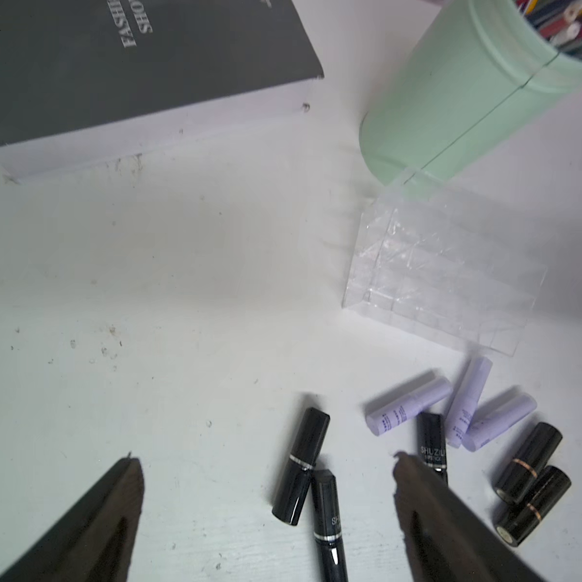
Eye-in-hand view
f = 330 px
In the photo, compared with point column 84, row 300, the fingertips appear lower.
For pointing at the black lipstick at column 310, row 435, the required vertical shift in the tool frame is down.
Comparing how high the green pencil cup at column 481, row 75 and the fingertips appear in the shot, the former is higher.
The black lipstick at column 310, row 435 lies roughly 159mm from the fingertips.
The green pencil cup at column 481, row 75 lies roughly 243mm from the fingertips.
